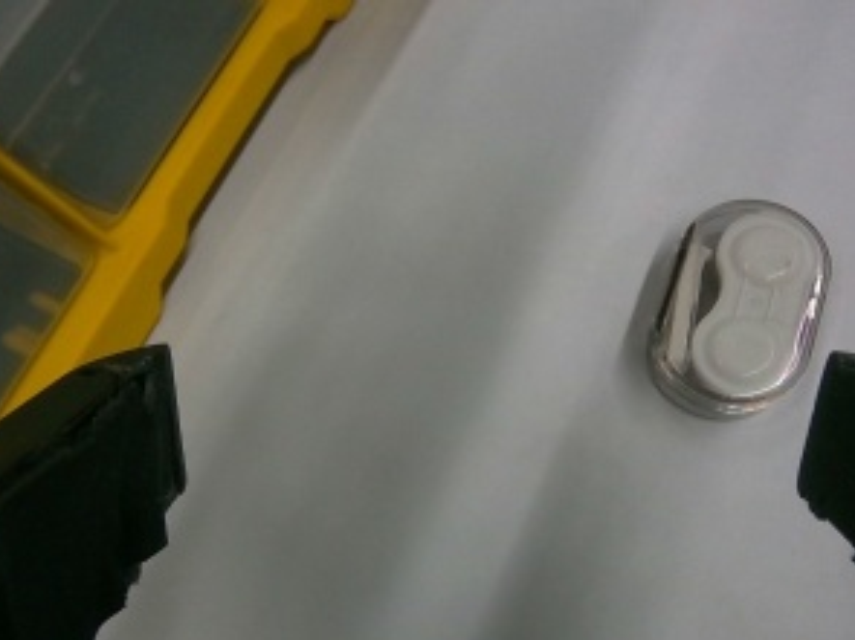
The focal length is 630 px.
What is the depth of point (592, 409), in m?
0.189
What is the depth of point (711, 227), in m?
0.182
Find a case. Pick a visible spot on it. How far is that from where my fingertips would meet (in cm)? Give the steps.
Where the fingertips would meet: pixel (485, 389), depth ≈ 11.4 cm
Case: pixel (743, 308), depth ≈ 17.3 cm
Forward = object depth − fingertip depth = 17.3 − 11.4 = 5.9 cm
Right of the fingertips ≈ 7.6 cm
Down from the fingertips ≈ -1.8 cm
Distance = √(forward² + right² + down²) = √(5.9² + 7.6² + (-1.8)²) = 9.8 cm
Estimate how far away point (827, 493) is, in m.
0.085
